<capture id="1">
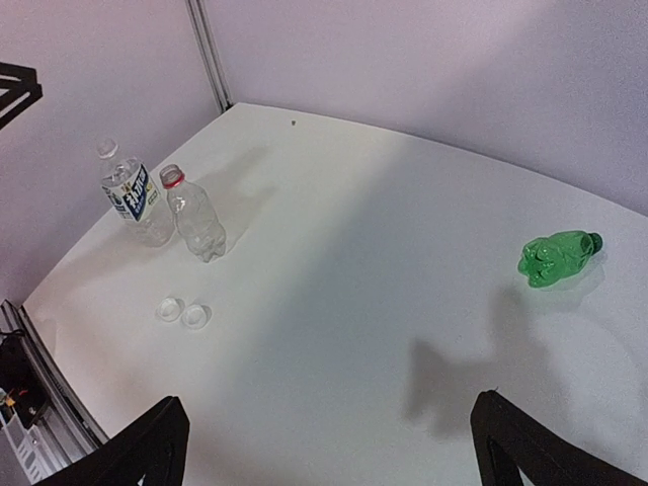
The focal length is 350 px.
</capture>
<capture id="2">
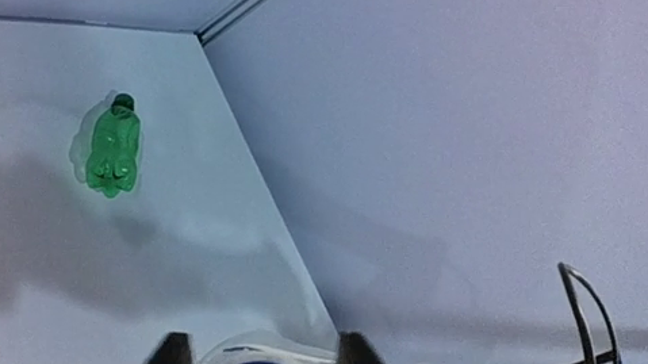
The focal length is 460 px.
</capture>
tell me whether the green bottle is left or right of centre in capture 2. left
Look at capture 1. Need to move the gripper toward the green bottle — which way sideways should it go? right
